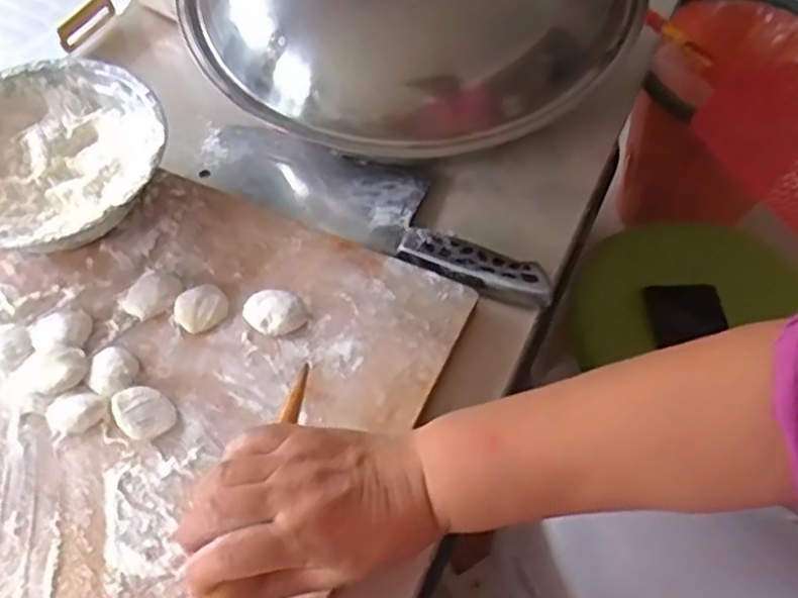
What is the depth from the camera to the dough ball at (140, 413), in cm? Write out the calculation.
Edges: (111, 412), (177, 412)
True span across the line of sight ≈ 3.9 cm
Span in the image = 177 − 111 = 66 px
Focal length ≈ 760 px
Depth = focal length × true span ÷ span in the image = 760 × 3.9 ÷ 66 = 44.9 cm
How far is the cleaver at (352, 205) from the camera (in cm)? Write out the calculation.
Edges: (203, 143), (550, 280)
True span across the line of sight ≈ 27.5 cm
Span in the image = √((550 − 203)² + (280 − 143)²) = 373 px
Depth = focal length × true span ÷ span in the image = 760 × 27.5 ÷ 373 = 56.0 cm
